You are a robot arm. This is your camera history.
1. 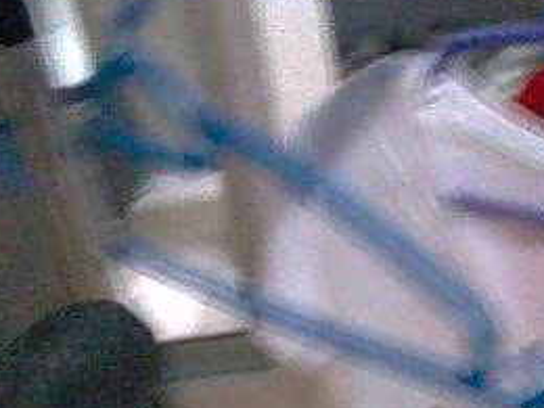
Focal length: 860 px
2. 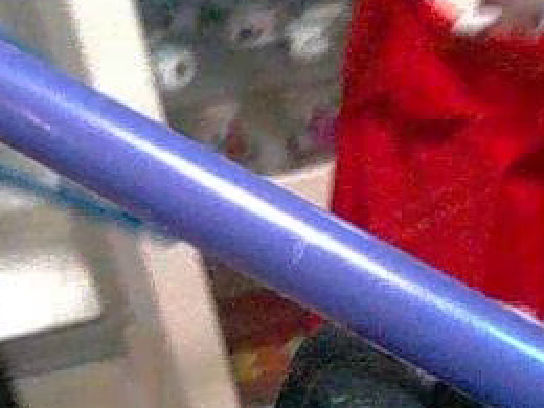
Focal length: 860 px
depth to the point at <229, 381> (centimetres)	103.5
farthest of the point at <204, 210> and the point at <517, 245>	point at <517, 245>
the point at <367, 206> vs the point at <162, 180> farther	point at <367, 206>
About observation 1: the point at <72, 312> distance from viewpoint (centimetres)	9.6
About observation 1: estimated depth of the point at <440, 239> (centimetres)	40.9
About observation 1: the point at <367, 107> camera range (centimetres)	41.3
